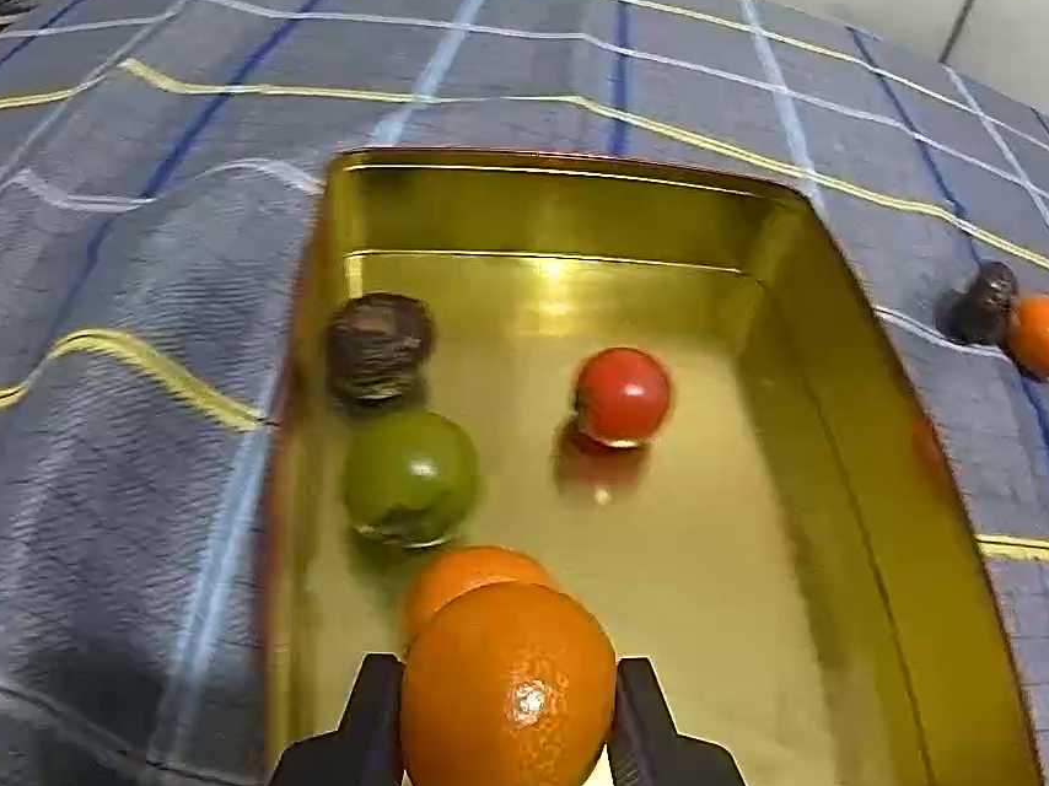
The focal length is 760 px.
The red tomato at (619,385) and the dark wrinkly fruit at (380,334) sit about 7.3 centimetres from each other.
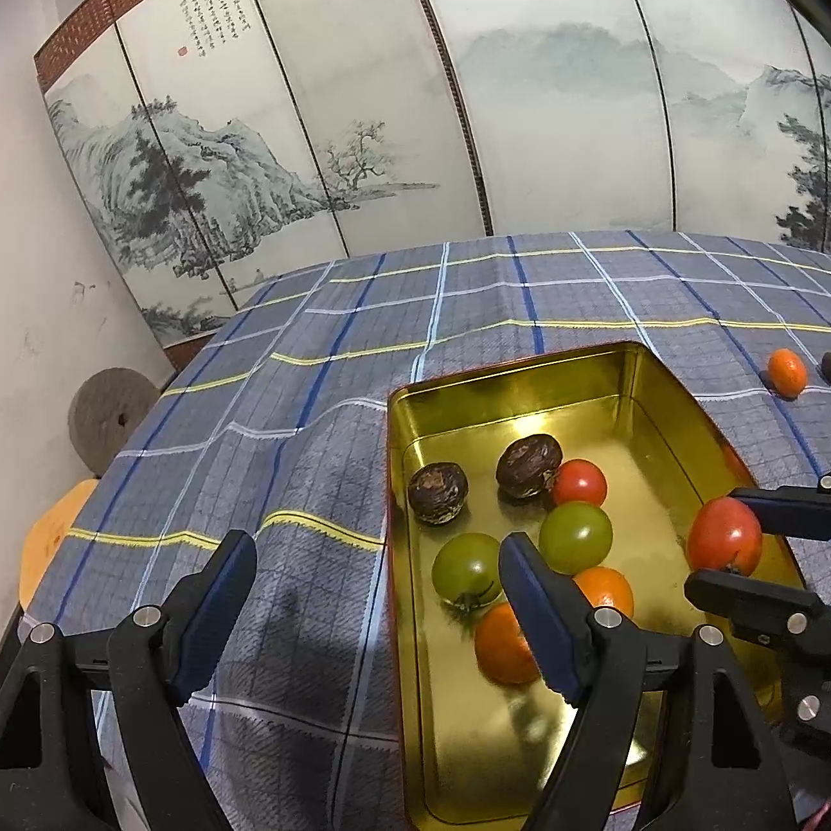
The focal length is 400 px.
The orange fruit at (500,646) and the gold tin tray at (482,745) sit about 5.1 centimetres from each other.
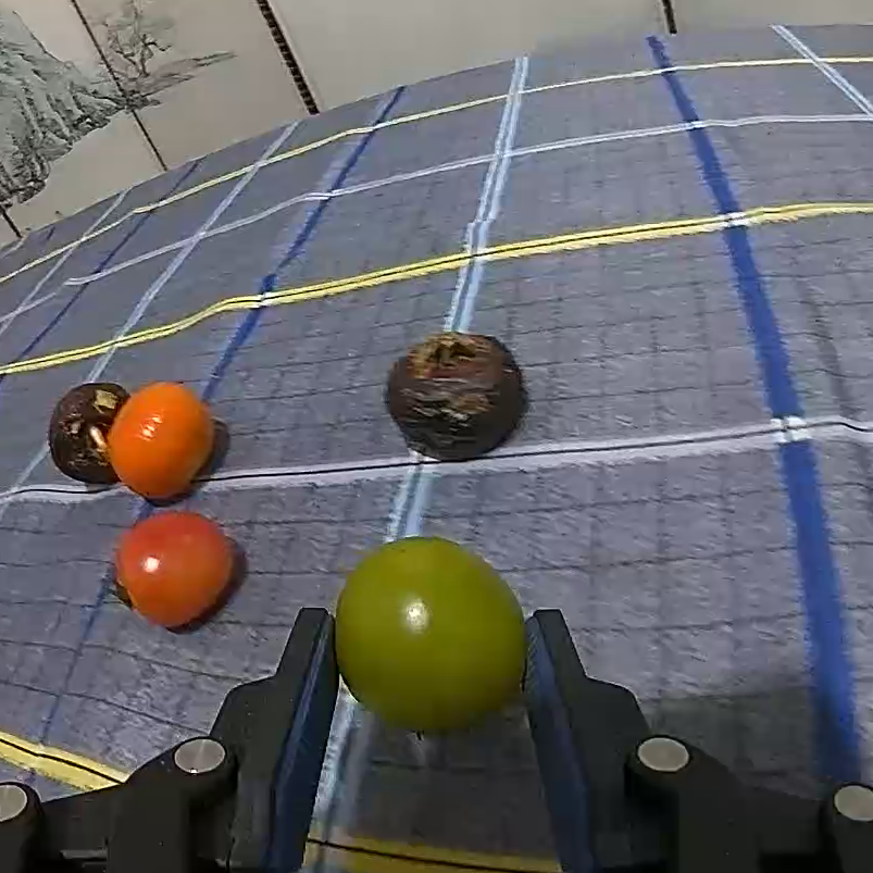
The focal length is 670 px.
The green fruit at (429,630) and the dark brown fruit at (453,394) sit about 8.6 centimetres from each other.
